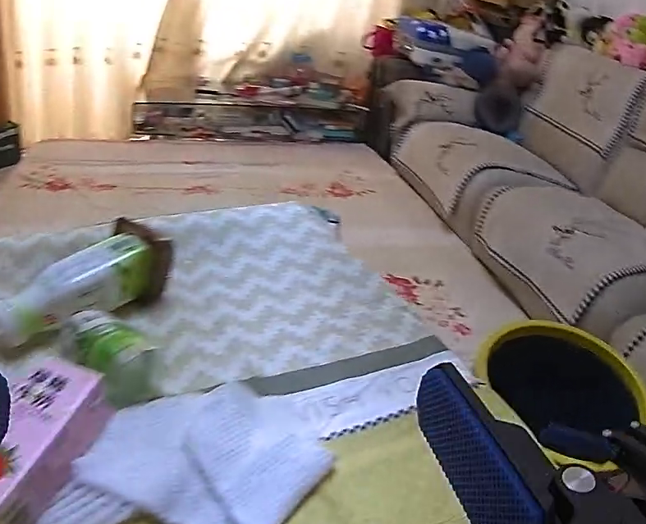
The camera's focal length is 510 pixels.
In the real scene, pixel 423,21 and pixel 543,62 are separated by 2.1 feet, point to point.
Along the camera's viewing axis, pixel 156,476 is 0.9 feet out.
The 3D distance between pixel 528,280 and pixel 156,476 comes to 4.5 feet.
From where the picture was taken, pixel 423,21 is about 7.7 feet away.
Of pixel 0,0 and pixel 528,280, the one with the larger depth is pixel 0,0.
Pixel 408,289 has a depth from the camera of 5.0 feet.
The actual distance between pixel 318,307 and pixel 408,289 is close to 3.5 feet.
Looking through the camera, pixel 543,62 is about 7.2 feet away.
